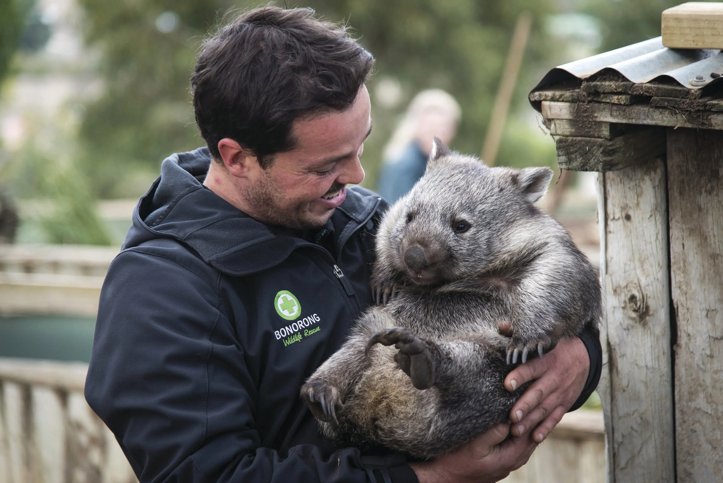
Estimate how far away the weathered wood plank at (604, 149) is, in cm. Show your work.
Edge pixels: (557, 157), (665, 144)
Actual span ≈ 39.3 cm
Apparent span = √((665 - 557)² + (157 - 144)²) = 109 px
Focal length ≈ 640 px
Depth = focal length × actual span / apparent span = 640 × 39.3 / 109 = 230.8 cm
